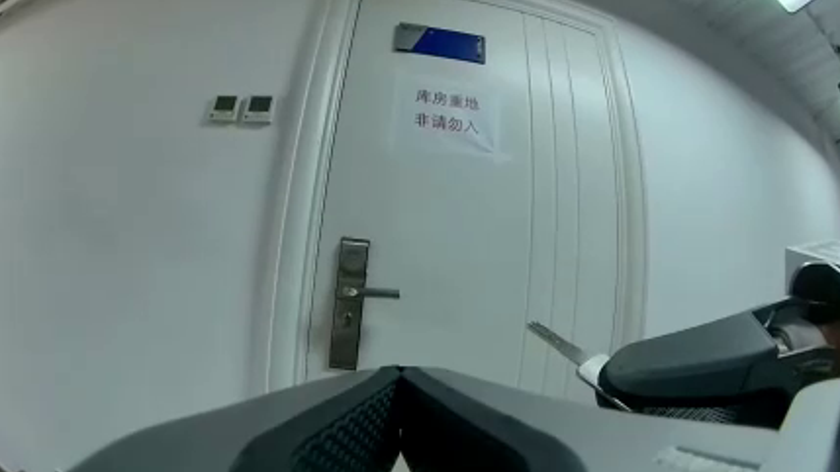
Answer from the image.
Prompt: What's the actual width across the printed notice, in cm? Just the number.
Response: 29.9

